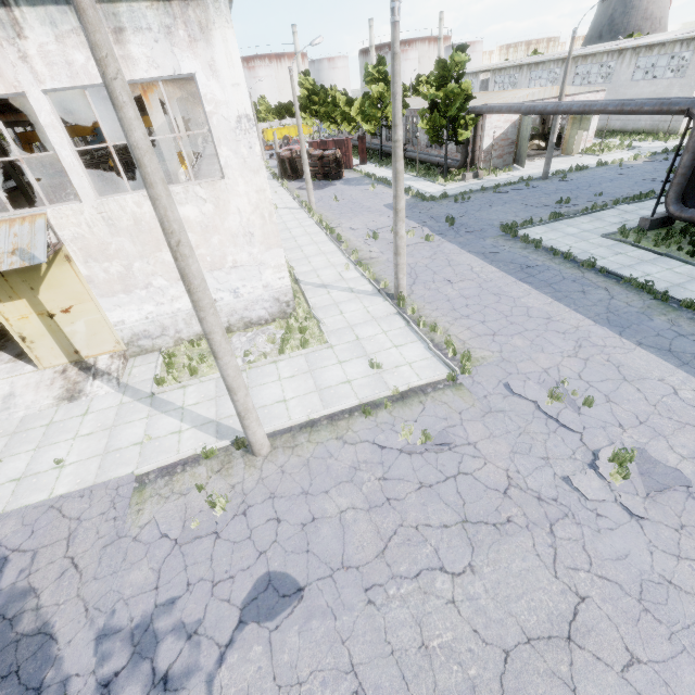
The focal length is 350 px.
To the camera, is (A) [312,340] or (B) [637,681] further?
(A) [312,340]

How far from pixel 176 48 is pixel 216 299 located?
23.4 feet

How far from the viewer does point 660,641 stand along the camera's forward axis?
5.21 m

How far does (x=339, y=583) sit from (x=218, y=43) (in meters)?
13.1

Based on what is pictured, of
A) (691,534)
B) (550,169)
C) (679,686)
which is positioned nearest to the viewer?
(679,686)

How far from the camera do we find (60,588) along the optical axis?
22.1 feet

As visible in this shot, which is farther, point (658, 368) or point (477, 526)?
point (658, 368)

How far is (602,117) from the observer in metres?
42.4

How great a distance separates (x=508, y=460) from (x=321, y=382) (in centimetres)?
551

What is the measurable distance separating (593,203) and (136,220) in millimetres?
24932

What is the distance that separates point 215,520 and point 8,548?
4527mm

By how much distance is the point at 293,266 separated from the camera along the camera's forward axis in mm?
18484

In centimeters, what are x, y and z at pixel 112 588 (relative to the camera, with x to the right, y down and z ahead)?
(-449, 459, 664)

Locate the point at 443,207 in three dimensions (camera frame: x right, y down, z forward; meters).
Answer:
(6.73, -9.78, 24.34)

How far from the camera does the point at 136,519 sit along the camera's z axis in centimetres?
773

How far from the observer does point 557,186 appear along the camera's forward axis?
25656 millimetres

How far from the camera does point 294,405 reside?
10.1 metres

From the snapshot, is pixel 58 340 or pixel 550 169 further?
pixel 550 169

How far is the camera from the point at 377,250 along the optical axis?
62.9 feet

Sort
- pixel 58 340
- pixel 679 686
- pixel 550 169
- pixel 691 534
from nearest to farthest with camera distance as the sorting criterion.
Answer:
1. pixel 679 686
2. pixel 691 534
3. pixel 58 340
4. pixel 550 169

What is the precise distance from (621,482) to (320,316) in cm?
1044

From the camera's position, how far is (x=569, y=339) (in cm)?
1118

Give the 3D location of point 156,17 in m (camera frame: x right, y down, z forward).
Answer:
(-4.73, -8.17, 8.62)
